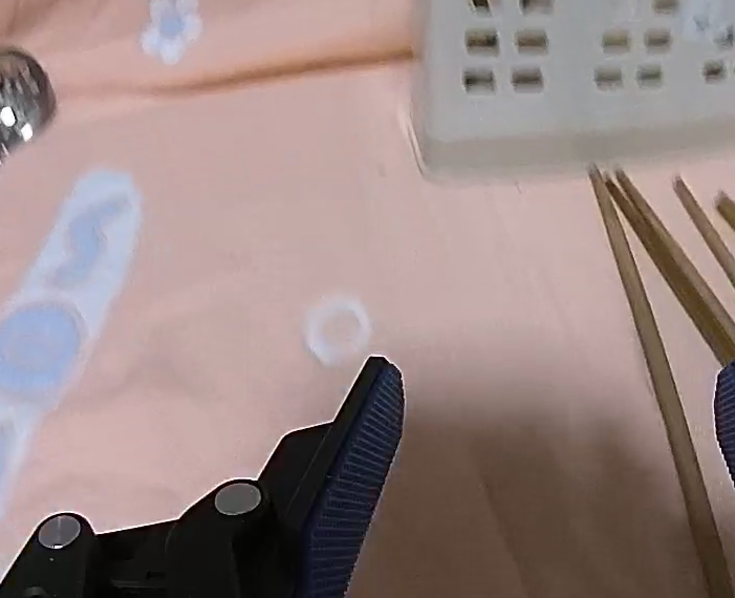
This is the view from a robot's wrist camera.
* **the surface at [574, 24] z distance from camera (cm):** 24.9
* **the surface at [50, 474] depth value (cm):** 21.5
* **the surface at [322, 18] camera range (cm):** 37.4
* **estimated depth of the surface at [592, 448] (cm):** 20.6
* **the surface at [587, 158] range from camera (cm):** 30.3
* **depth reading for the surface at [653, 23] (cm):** 24.8
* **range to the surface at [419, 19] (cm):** 26.3
